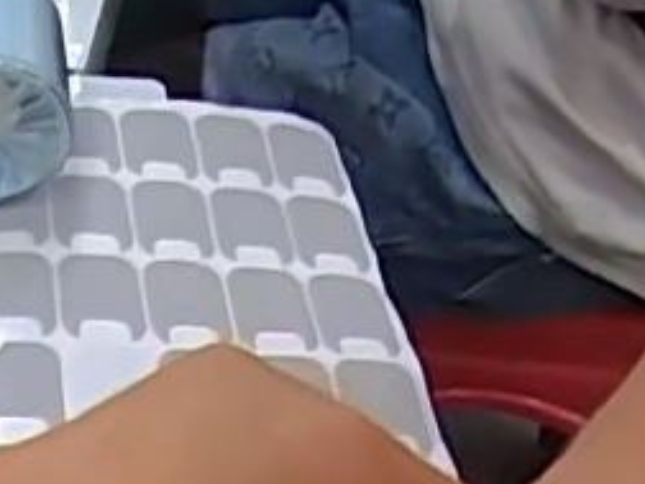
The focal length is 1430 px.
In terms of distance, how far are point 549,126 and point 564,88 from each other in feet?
0.14

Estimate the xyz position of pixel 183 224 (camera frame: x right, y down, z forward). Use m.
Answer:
(-0.044, -0.006, 0.451)

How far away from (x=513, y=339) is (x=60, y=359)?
1.615ft

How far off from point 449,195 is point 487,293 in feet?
0.26

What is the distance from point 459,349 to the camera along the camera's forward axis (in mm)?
856

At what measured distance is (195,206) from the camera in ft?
1.50

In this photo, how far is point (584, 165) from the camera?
744mm

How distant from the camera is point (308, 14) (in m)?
0.81

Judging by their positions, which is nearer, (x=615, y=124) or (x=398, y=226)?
(x=615, y=124)

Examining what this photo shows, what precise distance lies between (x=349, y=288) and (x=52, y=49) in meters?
0.12

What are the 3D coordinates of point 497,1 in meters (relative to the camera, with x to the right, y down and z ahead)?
(0.091, -0.127, 0.765)

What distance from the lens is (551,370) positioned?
863mm

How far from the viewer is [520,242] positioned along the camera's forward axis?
777mm

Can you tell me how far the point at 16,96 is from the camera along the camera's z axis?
409 mm

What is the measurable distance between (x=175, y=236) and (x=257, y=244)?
0.03 m

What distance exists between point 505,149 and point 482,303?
117 mm

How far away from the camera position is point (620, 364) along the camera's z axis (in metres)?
0.86

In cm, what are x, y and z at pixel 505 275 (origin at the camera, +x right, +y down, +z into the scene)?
(9.8, 1.8, 79.7)

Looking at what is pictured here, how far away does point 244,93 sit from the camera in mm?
805
